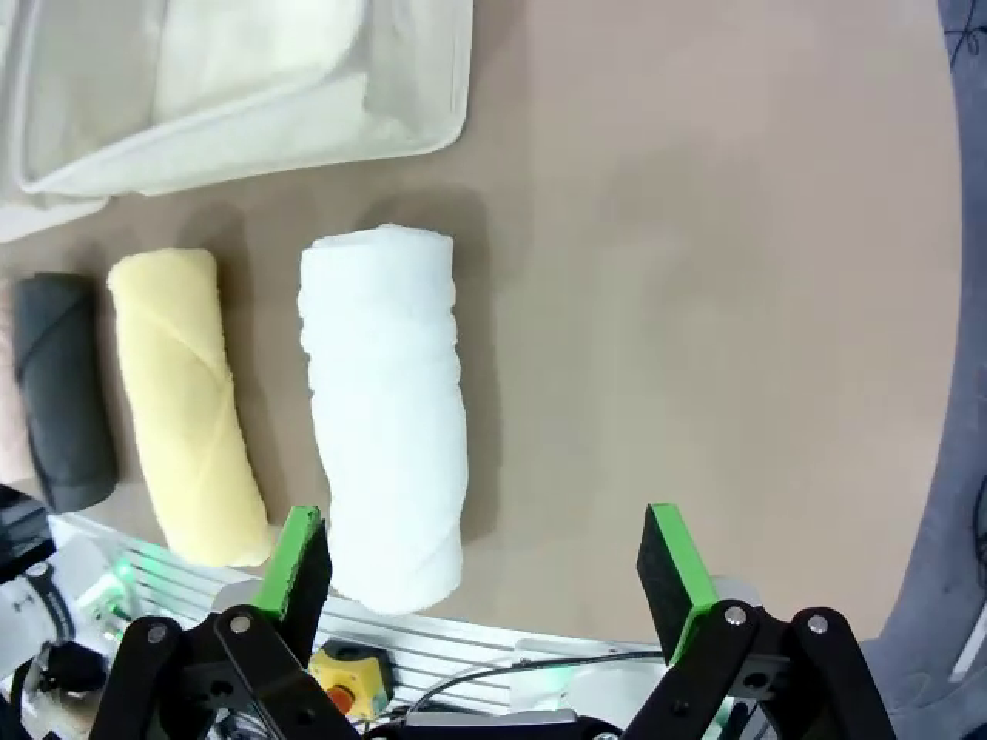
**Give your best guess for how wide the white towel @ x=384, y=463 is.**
8.2 cm

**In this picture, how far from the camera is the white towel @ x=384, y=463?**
27.3 cm

